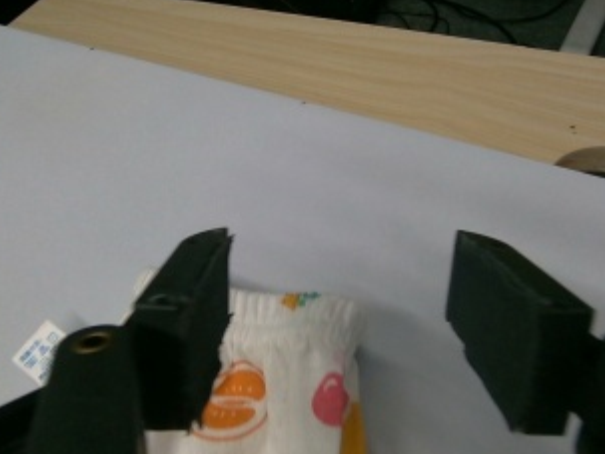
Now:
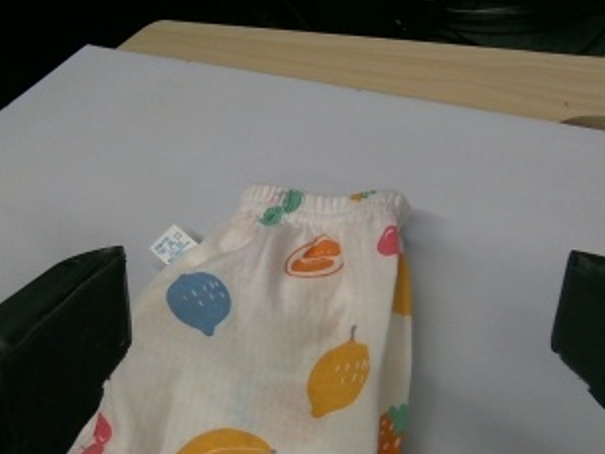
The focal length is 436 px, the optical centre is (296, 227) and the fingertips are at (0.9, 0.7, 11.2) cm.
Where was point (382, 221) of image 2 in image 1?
[322, 356]
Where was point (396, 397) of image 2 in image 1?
out of view
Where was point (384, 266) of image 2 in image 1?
[321, 443]
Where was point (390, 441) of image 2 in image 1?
out of view
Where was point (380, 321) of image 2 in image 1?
out of view
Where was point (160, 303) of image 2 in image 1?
out of view
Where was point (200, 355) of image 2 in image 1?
out of view
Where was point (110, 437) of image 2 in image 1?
out of view
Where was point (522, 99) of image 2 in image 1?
[514, 116]
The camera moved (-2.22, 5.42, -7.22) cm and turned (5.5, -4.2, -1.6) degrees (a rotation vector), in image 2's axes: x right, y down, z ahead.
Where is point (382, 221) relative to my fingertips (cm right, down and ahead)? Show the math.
Match in image 1: (322, 356)
Lens distortion: small
Without the rotation = (322, 356) rotated by (-5.5, 4.2, 1.6) degrees = (351, 405)
Shift in y = 405 − 221 = 184 px
Pixels from centre = 405 − 227 = 178 px
Depth = (focal length × move down − pixels from centre × move ahead) / shift = (436 × 5.42 − 178 × (-7.22)) / 184 = (2363.12 − (-1285.16)) / 184 = 3648.28 / 184 = 19.8 cm
Right of the camera = (x − centre x) × depth / focal length = (382 − 296) × 19.8 / 436 = 3.9 cm
Down from the camera = (y − centre y) × depth / focal length = (221 − 227) × 19.8 / 436 = -0.3 cm
Offset = (right, down, depth) − fingertips = (3.9, -0.3, 19.8) − (0.9, 0.7, 11.2) = (3.0, -1.0, 8.6) cm
Between the fingers? no
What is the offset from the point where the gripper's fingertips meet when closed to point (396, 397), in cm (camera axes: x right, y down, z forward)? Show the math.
Match in image 1: out of view, so can't triangulate
Depth ≈ 16.7 cm
Right of the camera = (x − centre x) × depth / focal length = (396 − 296) × 16.7 / 436 = 3.8 cm
Down from the camera = (y − centre y) × depth / focal length = (397 − 227) × 16.7 / 436 = 6.5 cm
Offset = (right, down, depth) − fingertips = (3.8, 6.5, 16.7) − (0.9, 0.7, 11.2) = (2.9, 5.8, 5.5) cm
Between the fingers? no
